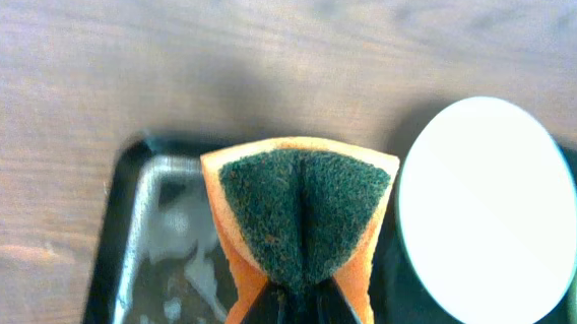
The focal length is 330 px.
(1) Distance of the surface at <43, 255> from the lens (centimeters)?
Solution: 22.8 centimeters
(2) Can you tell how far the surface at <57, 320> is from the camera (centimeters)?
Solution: 21.6 centimeters
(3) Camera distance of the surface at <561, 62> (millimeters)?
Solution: 404 millimeters
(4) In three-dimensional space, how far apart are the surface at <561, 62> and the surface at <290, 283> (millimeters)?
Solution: 498 millimeters
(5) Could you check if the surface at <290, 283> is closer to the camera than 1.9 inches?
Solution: no
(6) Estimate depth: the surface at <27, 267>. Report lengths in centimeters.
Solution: 22.4 centimeters
